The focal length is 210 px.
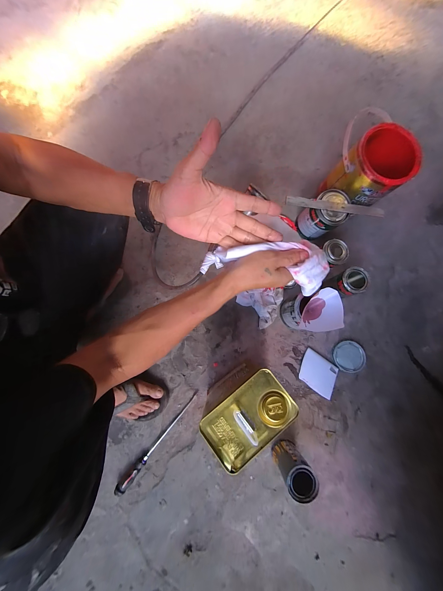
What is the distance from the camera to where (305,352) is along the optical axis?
648mm

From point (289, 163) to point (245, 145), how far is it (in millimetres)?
174

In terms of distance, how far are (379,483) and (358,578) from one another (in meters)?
0.210

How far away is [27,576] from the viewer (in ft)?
0.619

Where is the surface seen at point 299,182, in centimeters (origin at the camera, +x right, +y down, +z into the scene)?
(27.1, -39.5, 73.7)

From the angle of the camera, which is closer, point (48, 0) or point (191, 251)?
point (191, 251)

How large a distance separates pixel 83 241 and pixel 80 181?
0.121 metres

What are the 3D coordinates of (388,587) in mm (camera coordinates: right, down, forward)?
(394, 689, 499)

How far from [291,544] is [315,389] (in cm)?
38.3

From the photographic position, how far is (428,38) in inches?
33.90

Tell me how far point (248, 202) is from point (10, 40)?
4.376 ft

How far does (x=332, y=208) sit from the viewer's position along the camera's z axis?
580mm

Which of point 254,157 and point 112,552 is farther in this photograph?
point 254,157

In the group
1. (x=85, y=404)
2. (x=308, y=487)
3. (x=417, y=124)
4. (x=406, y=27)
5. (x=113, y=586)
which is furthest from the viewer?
(x=406, y=27)

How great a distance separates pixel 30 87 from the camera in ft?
2.829

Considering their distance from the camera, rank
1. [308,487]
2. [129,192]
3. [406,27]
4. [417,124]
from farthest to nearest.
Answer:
[406,27], [417,124], [308,487], [129,192]

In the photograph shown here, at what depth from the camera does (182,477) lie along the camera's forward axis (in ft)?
1.895

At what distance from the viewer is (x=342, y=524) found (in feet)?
1.804

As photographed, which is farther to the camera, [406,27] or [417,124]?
[406,27]

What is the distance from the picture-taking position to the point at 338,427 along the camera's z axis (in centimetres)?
59.7

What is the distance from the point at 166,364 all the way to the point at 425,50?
154.9cm

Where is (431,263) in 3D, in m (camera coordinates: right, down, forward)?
(0.681, -0.104, 0.685)

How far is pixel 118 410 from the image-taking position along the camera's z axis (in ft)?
1.846
